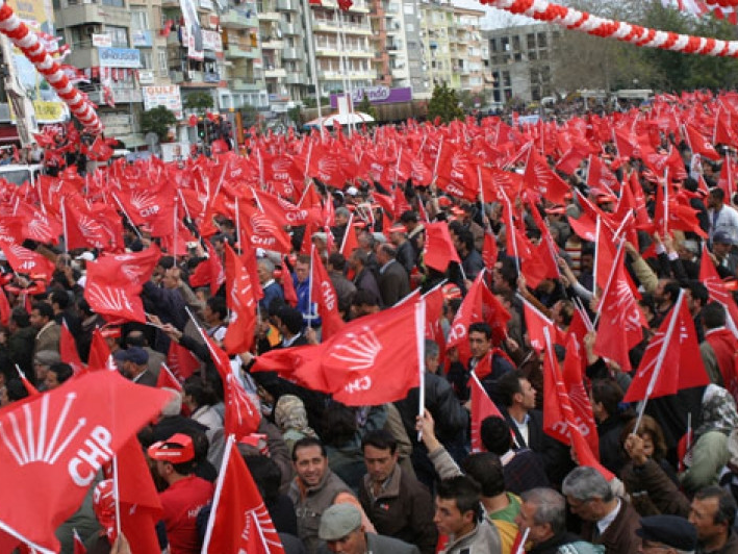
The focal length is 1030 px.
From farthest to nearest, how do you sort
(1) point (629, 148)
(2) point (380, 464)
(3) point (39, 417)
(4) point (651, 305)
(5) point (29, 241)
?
(1) point (629, 148) > (5) point (29, 241) > (4) point (651, 305) > (2) point (380, 464) > (3) point (39, 417)

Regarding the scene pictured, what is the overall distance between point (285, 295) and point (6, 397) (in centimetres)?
302

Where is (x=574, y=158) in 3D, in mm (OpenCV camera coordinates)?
(3481, -2005, 17505)

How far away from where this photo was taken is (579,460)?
16.9 ft

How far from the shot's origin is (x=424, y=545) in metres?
5.26

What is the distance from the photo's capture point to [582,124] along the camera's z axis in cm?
2562

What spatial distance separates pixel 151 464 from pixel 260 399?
149cm

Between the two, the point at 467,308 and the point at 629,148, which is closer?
the point at 467,308

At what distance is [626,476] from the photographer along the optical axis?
516 cm

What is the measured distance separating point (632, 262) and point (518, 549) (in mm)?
5577

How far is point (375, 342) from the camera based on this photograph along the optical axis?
546 cm

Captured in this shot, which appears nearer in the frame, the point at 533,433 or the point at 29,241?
the point at 533,433

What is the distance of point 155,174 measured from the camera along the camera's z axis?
21962mm

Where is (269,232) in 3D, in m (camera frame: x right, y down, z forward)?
(-1.08, -0.48, 11.16)

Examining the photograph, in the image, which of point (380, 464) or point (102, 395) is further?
point (380, 464)

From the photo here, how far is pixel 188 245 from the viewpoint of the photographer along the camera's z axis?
1343cm

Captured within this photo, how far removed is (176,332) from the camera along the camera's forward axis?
768 cm

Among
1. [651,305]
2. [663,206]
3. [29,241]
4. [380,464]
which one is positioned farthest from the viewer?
[29,241]

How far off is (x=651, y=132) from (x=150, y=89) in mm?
40279

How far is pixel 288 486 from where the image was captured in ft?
18.6

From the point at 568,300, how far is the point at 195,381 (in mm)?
3324

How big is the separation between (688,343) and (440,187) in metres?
10.9

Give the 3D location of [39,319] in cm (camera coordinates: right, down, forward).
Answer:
(-292, 37, 911)
